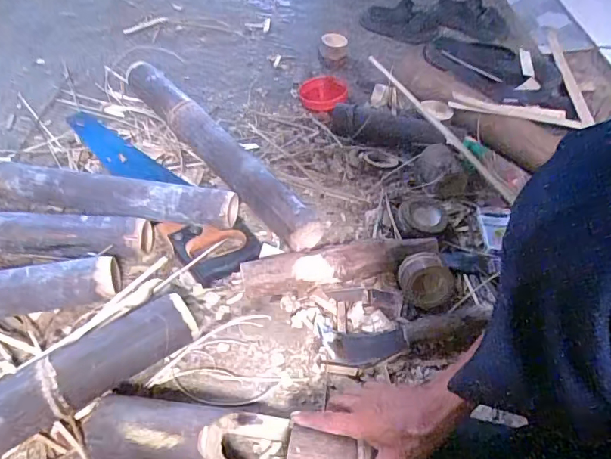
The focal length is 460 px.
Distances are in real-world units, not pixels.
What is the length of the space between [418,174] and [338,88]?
284 mm

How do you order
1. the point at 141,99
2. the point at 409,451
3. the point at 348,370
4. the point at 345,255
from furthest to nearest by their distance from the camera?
the point at 141,99, the point at 345,255, the point at 348,370, the point at 409,451

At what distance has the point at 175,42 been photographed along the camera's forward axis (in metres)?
1.007

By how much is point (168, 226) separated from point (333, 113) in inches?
15.39

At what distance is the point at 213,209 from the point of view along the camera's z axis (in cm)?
66.4

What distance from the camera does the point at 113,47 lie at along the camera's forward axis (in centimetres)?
96.1

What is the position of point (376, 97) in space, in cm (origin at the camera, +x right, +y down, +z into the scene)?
(14.7, -27.0, 95.5)

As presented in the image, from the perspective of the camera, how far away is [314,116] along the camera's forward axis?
0.901 meters

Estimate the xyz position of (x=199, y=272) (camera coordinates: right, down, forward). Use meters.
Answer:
(-0.154, 0.063, 0.669)

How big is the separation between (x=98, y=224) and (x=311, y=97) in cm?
49.2

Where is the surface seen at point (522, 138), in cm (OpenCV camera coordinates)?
(39.3, -16.6, 83.7)

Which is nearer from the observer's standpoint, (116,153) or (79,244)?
(79,244)

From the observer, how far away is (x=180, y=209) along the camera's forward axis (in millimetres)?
664

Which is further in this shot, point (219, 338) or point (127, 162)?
point (127, 162)

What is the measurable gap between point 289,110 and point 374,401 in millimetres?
600

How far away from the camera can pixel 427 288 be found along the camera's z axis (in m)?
0.655

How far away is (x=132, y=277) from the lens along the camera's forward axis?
26.65 inches

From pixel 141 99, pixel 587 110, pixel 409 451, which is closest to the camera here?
pixel 409 451

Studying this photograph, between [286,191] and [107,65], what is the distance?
0.515 m

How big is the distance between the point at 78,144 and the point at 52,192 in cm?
14.4

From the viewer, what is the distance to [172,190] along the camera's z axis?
2.207 ft

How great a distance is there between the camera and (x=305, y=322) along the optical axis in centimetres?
64.1

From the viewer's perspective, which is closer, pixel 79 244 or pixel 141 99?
pixel 79 244
